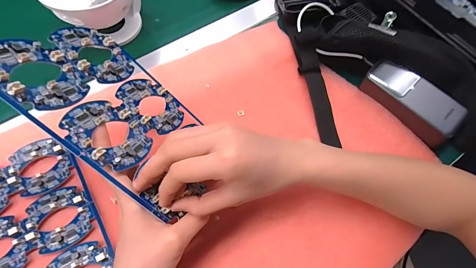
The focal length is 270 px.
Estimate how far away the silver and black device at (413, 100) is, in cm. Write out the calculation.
Endpoints: (370, 69), (454, 132)
Actual size ≈ 14.1 cm
Apparent size = √((454 − 370)² + (132 − 69)²) = 105 px
Distance from the camera = focal length × actual size / apparent size = 270 × 14.1 / 105 = 36.3 cm
